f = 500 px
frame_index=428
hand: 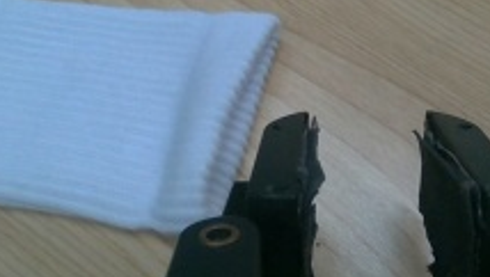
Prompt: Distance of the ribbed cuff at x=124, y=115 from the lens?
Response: 15.7 centimeters

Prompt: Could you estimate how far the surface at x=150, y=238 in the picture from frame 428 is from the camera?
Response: 14.3 centimeters

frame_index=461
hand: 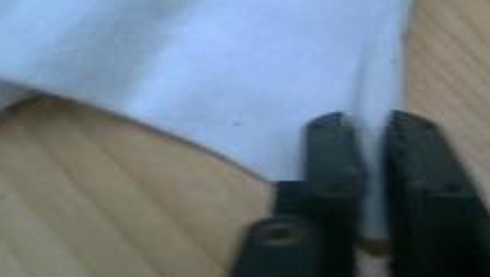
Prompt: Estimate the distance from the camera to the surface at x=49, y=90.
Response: 10.4 centimeters

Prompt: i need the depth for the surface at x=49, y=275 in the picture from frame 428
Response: 14.5 centimeters

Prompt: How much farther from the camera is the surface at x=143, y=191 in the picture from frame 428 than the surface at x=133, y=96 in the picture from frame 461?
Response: 3.6 centimeters

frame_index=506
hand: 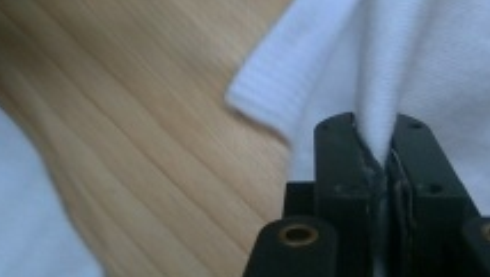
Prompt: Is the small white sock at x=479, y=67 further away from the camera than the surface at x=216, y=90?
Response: no

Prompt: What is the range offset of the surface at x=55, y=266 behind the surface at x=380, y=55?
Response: 5.4 centimeters

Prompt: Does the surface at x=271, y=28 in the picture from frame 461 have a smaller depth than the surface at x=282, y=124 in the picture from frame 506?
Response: yes

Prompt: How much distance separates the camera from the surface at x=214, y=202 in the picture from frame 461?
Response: 11.9 centimeters

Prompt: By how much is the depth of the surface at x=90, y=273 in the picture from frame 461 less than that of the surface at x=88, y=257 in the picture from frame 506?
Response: 3.8 centimeters

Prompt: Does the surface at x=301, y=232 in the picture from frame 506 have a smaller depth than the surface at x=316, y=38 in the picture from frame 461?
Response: yes

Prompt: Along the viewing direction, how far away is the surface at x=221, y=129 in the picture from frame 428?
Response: 14.2 centimeters

